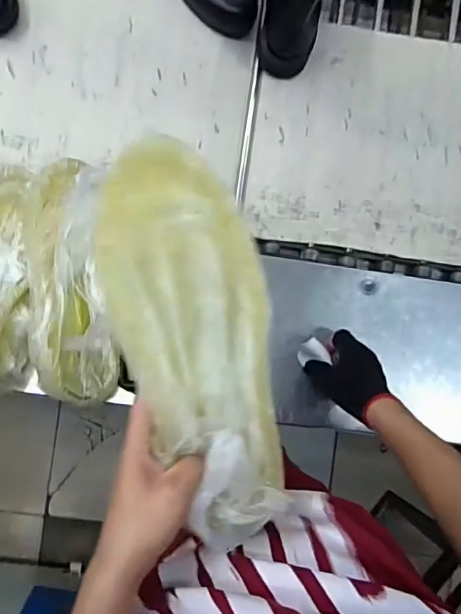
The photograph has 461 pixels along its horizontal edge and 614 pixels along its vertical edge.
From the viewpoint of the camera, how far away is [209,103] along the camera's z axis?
0.772m

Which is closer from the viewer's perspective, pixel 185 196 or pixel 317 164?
pixel 185 196

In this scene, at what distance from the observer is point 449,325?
0.755 metres

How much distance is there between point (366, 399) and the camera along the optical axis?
23.60 inches

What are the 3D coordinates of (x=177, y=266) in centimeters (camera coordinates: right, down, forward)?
(-4.1, -3.0, 39.1)

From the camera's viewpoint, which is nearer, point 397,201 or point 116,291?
point 116,291

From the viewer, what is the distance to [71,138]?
0.736 meters

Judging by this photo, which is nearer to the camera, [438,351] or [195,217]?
[195,217]

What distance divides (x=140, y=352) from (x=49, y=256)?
0.245m

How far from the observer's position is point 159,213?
1.230 ft

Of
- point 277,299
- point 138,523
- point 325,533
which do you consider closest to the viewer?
point 138,523

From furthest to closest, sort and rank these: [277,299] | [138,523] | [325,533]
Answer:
[277,299]
[325,533]
[138,523]

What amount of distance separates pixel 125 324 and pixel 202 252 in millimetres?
81

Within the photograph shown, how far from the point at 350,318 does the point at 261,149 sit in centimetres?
28.3

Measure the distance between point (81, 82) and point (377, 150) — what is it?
17.43 inches

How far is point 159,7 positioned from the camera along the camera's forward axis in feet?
2.542

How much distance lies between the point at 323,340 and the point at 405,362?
124mm

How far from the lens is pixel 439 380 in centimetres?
75.4

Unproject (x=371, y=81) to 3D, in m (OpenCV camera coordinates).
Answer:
(0.208, -0.333, 0.813)

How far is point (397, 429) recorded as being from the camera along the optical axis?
1.821 ft

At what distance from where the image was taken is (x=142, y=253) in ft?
1.241

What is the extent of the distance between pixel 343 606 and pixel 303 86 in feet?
2.324

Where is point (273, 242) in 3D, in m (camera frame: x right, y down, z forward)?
(0.061, -0.090, 0.755)
